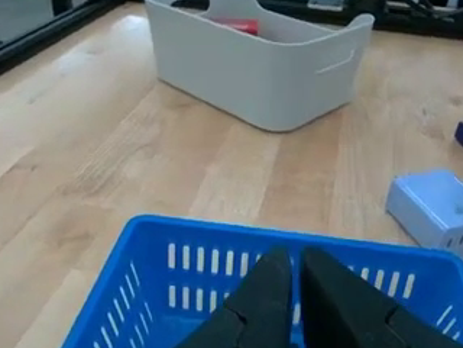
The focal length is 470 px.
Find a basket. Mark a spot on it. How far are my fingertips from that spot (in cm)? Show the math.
Where the fingertips would meet: at (293, 262), depth ≈ 11.0 cm
Basket: at (272, 76), depth ≈ 37.5 cm
Ahead = object depth − fingertip depth = 37.5 − 11.0 = 26.5 cm
Right of the fingertips ≈ 0.8 cm
Down from the fingertips ≈ -10.2 cm
Straight-line distance = √(ahead² + right² + down²) = √(26.5² + 0.8² + (-10.2)²) = 28.4 cm
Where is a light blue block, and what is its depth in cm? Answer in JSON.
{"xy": [446, 218], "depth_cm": 29.0}
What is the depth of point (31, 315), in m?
0.248
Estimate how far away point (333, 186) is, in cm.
36.1
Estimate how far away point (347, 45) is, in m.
0.418
